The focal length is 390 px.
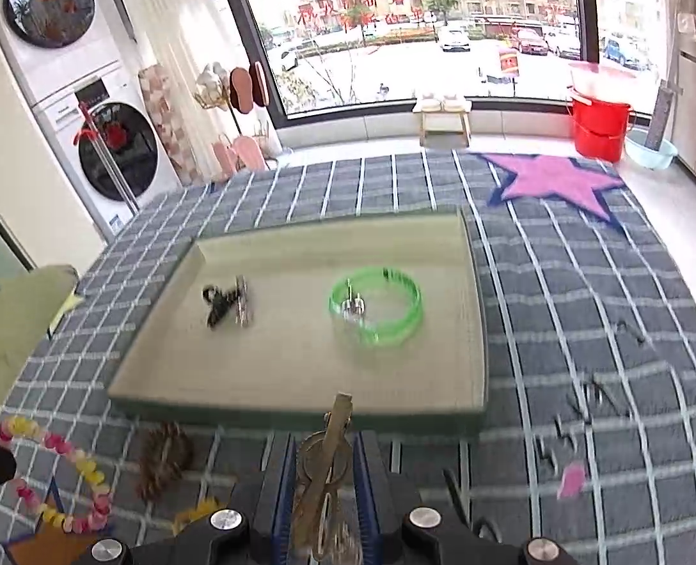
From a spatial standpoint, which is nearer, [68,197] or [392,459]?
[392,459]

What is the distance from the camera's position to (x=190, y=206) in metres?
0.572

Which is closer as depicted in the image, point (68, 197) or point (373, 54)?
point (68, 197)

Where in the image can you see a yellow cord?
(198, 514)

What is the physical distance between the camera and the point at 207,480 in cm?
23.2

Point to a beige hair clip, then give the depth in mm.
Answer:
(328, 459), 117 mm

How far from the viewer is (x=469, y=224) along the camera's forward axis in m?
0.387

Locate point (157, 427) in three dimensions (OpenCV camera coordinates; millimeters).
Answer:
(-152, 112, 270)

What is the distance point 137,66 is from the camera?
1.620m

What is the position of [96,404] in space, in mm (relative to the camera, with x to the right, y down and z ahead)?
(-238, 107, 304)

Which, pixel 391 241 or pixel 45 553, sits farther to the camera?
pixel 391 241

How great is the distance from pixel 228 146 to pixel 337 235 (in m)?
1.739

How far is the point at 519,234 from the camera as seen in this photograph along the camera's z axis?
36.4cm

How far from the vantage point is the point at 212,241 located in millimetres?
415

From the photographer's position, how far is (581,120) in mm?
1519

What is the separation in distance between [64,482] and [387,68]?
84.32 inches

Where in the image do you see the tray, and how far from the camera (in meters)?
(281, 409), 0.227 meters

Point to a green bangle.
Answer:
(376, 310)

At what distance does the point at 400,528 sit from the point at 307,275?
312 millimetres

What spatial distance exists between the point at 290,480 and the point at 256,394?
0.200 m

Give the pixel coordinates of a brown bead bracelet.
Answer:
[162, 463]

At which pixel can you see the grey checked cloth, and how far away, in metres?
(620,433), 0.198 metres

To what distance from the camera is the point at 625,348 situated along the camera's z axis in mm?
244
